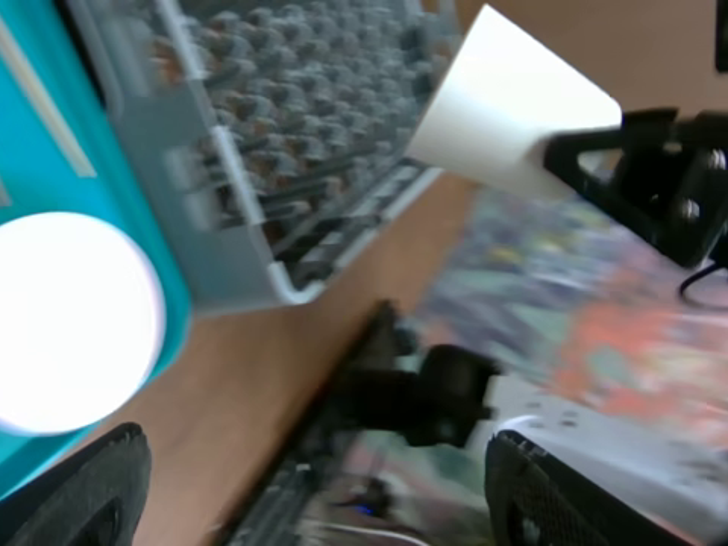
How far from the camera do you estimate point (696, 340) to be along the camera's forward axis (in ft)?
2.979

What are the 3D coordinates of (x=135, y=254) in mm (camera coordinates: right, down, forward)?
(-143, -12, 297)

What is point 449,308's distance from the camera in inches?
43.46

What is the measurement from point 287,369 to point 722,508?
35.9cm

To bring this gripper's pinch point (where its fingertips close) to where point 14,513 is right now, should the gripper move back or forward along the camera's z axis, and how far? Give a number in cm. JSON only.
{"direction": "back", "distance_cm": 3.9}

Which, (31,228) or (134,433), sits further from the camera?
(31,228)

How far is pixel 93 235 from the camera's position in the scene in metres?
0.278

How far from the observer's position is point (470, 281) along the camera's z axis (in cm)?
104.5

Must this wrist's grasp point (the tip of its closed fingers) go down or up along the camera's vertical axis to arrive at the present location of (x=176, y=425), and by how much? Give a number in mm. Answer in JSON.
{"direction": "down", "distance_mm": 84}

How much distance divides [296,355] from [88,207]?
24.8cm

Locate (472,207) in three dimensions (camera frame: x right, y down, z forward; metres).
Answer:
(0.202, -0.124, 0.950)

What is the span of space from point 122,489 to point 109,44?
30.7cm

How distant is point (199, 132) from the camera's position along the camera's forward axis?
302mm

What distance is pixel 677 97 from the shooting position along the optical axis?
0.733 metres

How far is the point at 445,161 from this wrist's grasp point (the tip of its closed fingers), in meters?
0.177

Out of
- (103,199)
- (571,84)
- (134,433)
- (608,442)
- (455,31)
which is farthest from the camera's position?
(455,31)

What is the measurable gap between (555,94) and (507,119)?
25 mm

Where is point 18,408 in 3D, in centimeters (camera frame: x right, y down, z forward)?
(-18.8, 7.4, 25.1)

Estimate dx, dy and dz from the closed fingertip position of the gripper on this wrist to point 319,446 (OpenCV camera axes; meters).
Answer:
(-0.035, 0.136, 0.385)

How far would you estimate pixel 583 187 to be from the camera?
23.1 centimetres

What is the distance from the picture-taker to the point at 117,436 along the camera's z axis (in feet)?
0.261

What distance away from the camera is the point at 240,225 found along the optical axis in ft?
1.061

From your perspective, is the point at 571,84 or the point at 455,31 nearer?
the point at 571,84

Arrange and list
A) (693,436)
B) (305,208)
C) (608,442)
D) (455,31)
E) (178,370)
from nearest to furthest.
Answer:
(178,370), (608,442), (305,208), (455,31), (693,436)

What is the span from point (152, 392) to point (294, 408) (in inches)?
6.48

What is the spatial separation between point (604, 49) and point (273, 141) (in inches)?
21.42

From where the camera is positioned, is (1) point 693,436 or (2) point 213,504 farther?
(1) point 693,436
